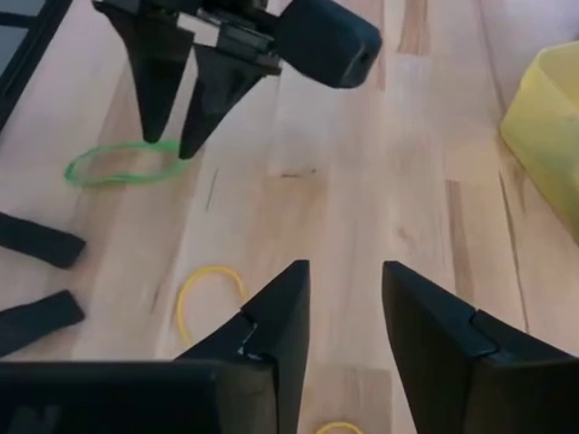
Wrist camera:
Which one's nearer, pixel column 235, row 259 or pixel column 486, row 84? Pixel column 235, row 259
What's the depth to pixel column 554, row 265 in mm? 256 mm
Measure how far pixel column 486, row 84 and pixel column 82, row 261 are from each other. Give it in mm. 339 mm
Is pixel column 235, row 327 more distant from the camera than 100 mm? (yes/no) No
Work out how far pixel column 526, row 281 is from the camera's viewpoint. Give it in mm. 251 mm
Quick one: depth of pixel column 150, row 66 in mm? 227 mm
